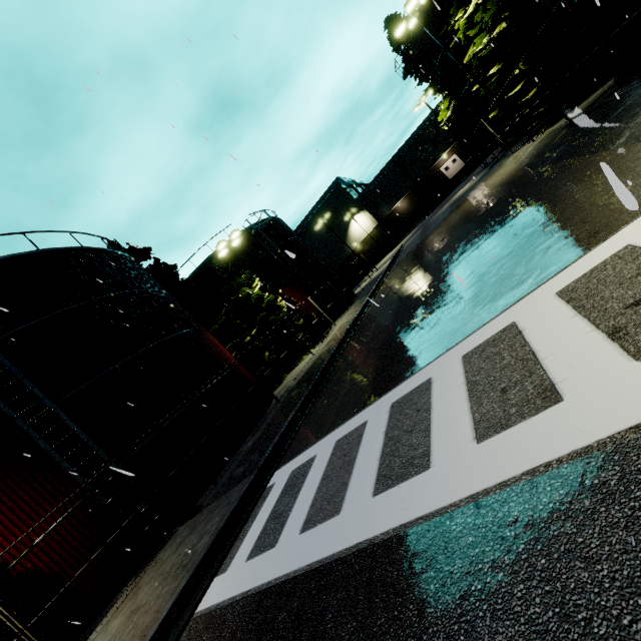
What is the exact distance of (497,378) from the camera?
11.8ft

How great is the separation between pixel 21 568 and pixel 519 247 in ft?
52.8

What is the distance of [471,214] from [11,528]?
2098 cm

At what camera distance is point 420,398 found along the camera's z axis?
469 centimetres

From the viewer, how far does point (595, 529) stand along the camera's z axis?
70.6 inches

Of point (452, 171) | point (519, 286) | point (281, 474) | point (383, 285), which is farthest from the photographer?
point (452, 171)

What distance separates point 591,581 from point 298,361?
25.4m

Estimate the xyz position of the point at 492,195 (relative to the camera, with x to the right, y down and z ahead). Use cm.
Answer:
(794, -577, 1482)

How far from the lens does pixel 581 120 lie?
1122cm

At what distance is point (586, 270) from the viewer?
388 cm

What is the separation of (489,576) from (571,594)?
488 mm

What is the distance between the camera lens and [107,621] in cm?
773

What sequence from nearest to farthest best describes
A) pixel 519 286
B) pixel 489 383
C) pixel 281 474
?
pixel 489 383 → pixel 519 286 → pixel 281 474

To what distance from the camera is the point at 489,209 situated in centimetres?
1252

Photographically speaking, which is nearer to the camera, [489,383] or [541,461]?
[541,461]

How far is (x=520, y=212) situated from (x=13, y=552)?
17637mm

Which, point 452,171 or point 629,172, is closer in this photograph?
point 629,172

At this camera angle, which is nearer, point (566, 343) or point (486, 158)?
point (566, 343)

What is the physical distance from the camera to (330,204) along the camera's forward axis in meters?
58.5

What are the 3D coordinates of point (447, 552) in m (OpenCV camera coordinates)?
(0.95, 1.74, 2.40)

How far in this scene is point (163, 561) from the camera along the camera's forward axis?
8039 millimetres

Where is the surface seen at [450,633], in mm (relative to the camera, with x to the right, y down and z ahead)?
(792, 1911, 1957)

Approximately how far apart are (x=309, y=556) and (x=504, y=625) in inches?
99.1
